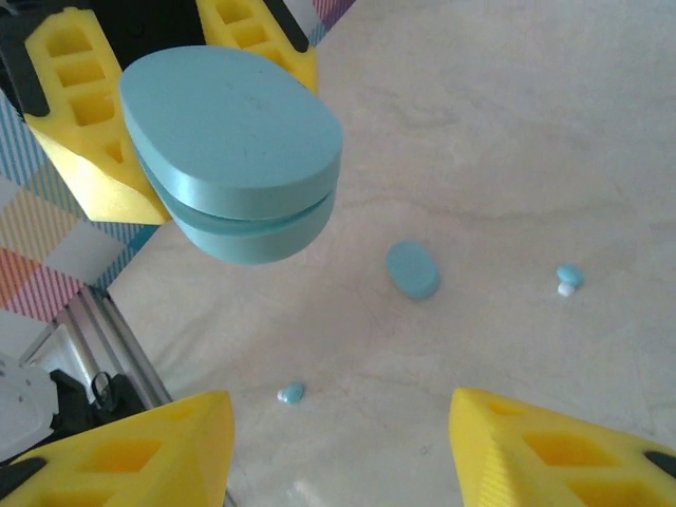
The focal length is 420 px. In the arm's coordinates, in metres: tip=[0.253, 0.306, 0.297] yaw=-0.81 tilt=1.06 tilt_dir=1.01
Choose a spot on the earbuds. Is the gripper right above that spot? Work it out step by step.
Earbuds: at (569, 277)
Where the gripper would land: (491, 477)
Error right in the picture: about 0.092 m
Error up in the picture: about 0.143 m
Picture right, in the arm's axes = (cos(yaw), sin(yaw)) = (cos(-0.81), sin(-0.81)) = (0.689, -0.724)
Picture up, in the arm's axes = (-sin(yaw), cos(yaw)) = (0.724, 0.689)
Move = error right * picture right + error up * picture up = 0.092 * (0.689, -0.724) + 0.143 * (0.724, 0.689) = (0.167, 0.032) m
Target = tip + move = (0.253, 0.306) + (0.167, 0.032) = (0.420, 0.338) m
Length of the move = sqrt(0.167^2 + 0.032^2) = 0.170 m
Lined up (within 0.02 m)? 0.170 >= 0.02, so no
